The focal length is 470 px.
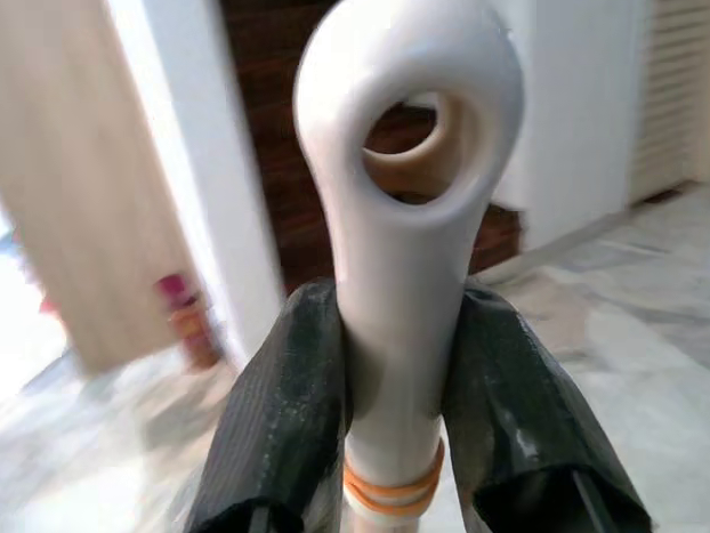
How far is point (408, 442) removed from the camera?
8.9cm

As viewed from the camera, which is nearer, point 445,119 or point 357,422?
point 445,119

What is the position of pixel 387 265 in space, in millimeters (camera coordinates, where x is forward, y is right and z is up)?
(66, 5, 0)

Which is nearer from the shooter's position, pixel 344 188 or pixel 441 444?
pixel 344 188

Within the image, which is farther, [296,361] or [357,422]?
[357,422]

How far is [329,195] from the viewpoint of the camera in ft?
0.21

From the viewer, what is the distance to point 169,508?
99.2 centimetres

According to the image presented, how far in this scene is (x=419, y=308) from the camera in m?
0.07

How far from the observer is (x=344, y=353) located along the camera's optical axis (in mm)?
77

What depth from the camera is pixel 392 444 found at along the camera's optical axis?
0.09m

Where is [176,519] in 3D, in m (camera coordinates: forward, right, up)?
(0.969, -0.372, -0.529)

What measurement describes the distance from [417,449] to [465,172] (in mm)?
56

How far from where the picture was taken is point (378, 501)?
96 mm

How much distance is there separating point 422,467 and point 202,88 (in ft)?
3.25

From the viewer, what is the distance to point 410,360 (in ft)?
0.25

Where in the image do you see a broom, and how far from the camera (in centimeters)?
[405, 220], 6.2 centimeters
